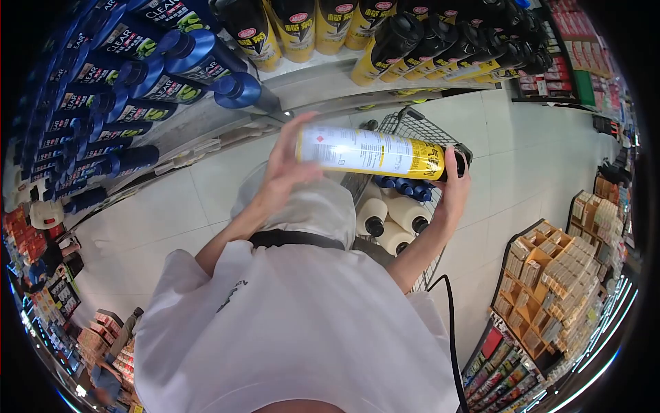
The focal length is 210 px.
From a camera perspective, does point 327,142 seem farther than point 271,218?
No

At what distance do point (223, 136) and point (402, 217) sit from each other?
2.674ft

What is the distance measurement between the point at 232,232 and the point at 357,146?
239 mm

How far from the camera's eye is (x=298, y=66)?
40.0cm

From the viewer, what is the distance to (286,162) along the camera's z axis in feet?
0.972

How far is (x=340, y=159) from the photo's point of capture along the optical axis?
27.8cm

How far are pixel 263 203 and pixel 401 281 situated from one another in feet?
1.007

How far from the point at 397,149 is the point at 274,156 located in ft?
0.576

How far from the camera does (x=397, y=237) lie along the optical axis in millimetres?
760

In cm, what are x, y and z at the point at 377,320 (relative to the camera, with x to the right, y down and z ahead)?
(6.5, 14.0, 23.2)

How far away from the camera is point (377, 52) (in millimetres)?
276

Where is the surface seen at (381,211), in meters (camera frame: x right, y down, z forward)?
(0.198, 0.009, 0.736)

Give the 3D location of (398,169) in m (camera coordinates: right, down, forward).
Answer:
(0.108, -0.058, 0.294)

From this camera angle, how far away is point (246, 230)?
0.332m

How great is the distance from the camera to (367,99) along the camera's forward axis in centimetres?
83.2

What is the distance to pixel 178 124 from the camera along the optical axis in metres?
0.456

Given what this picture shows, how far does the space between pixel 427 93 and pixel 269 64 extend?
0.773 meters

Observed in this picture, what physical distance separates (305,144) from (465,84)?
59.1 centimetres

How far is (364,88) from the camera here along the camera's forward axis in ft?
1.563
